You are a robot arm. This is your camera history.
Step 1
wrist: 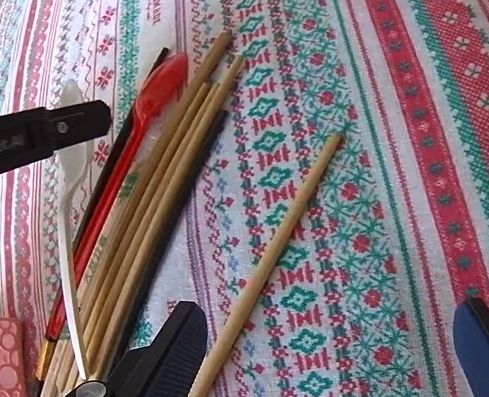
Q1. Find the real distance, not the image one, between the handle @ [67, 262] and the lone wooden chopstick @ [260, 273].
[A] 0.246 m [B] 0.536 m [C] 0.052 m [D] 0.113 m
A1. D

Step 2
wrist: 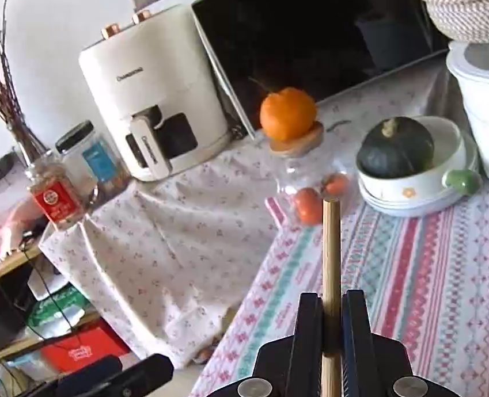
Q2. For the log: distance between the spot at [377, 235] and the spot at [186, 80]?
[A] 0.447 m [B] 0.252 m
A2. A

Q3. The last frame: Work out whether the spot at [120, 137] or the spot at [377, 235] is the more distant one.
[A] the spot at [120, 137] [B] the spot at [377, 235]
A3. A

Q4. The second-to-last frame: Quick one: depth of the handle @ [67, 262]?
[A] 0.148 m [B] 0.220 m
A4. B

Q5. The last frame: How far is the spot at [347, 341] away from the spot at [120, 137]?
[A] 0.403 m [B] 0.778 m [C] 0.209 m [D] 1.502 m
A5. B

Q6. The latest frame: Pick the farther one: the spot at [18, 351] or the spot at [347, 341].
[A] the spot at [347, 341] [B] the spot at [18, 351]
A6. B

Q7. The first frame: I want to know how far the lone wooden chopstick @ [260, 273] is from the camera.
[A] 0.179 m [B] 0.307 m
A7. A

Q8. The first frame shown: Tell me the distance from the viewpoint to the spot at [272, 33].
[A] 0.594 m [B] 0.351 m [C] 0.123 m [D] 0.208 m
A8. D

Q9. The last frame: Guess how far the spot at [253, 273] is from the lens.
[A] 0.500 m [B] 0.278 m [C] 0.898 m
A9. C

